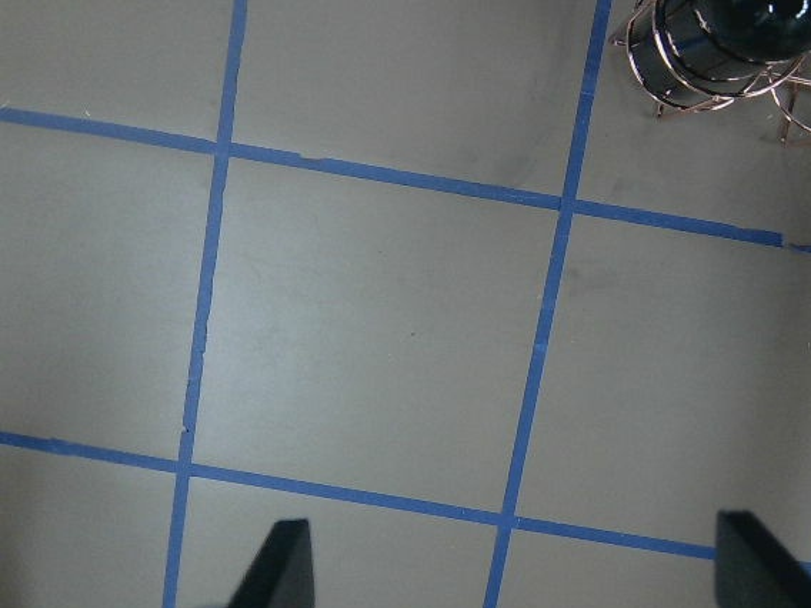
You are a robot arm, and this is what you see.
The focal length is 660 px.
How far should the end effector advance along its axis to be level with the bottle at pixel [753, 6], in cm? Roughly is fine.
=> Roughly 14 centimetres ahead of the tips.
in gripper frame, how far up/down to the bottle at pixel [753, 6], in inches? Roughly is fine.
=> The gripper should go 7 inches up.
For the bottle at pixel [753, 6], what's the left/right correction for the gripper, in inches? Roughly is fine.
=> 5 inches to the right or so.
